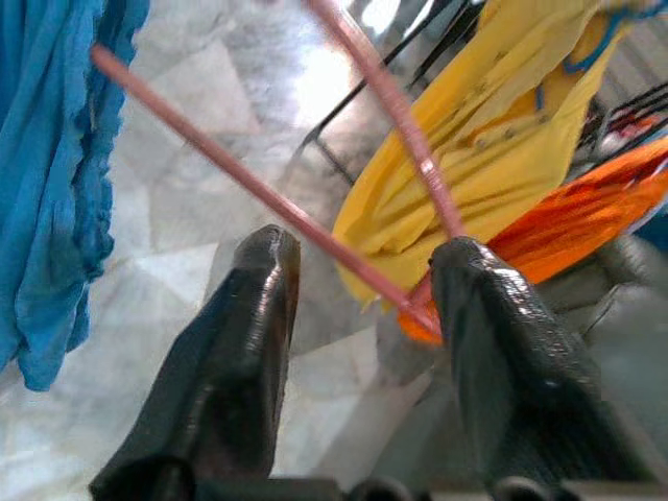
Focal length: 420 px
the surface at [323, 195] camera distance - 46.1 inches.
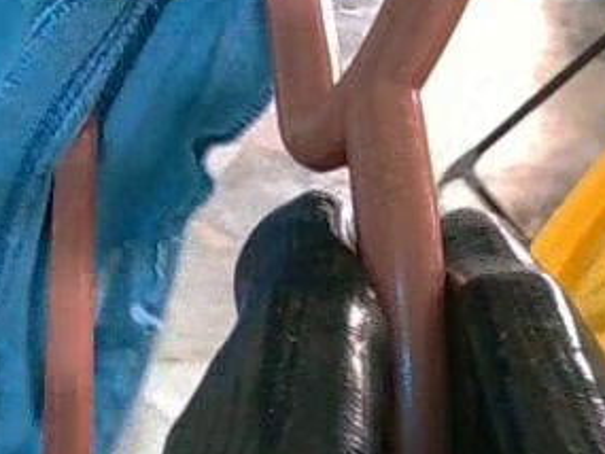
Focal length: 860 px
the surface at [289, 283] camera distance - 2.8 inches.
